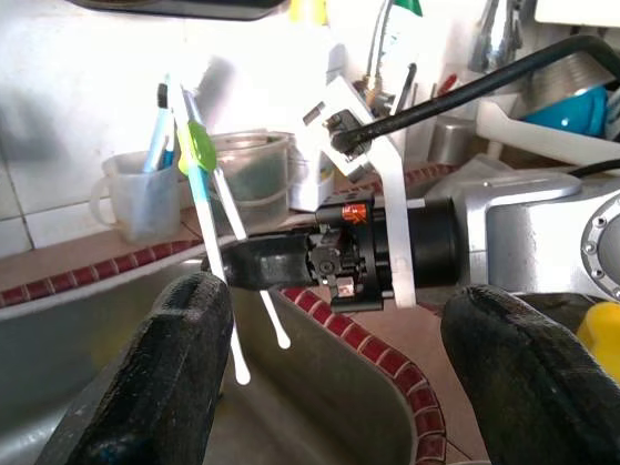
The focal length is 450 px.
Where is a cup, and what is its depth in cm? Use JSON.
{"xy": [144, 196], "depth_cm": 43.1}
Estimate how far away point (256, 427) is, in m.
0.451
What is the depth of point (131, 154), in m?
0.465
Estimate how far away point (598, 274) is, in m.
0.185
